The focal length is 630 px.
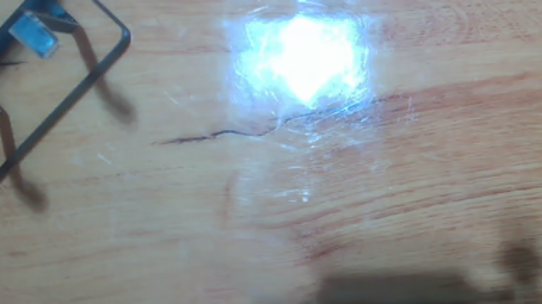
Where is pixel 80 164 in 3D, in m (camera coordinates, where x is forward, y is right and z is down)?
(0.436, -0.127, 0.009)

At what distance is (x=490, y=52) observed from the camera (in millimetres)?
416

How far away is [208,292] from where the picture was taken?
1.408 ft

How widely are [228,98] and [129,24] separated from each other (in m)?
0.082

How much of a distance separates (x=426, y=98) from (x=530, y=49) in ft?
0.249

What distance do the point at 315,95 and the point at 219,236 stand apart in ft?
0.374

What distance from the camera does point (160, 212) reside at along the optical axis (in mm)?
432

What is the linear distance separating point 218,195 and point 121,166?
2.67 inches

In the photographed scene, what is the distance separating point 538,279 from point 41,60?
1.190 ft

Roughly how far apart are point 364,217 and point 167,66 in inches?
6.55

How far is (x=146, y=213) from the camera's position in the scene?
0.432 meters

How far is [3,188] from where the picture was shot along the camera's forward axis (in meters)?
0.439

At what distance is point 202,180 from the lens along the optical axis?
430 millimetres

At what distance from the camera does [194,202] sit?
1.411ft

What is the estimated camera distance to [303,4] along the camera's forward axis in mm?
425

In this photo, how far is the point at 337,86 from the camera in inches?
16.67

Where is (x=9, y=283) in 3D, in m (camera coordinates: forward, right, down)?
(0.439, -0.175, 0.089)

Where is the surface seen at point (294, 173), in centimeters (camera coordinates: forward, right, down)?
(42.5, 1.6, 1.4)
